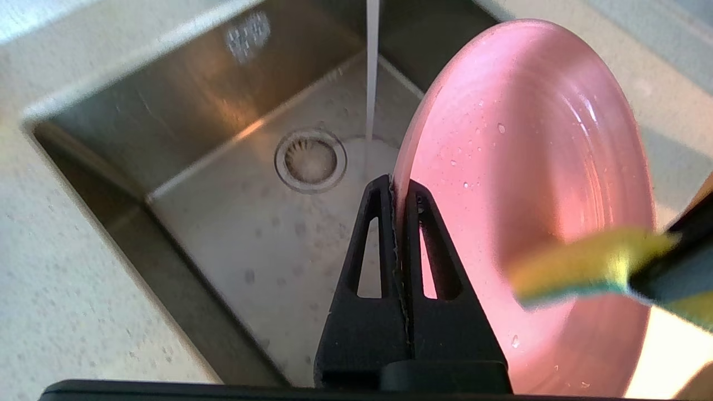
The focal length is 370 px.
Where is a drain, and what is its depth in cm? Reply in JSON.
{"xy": [310, 155], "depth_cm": 61.9}
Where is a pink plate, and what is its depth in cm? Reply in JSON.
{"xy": [523, 153], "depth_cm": 19.4}
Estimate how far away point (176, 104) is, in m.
0.467
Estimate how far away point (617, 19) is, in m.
0.475
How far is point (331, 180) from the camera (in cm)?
60.3
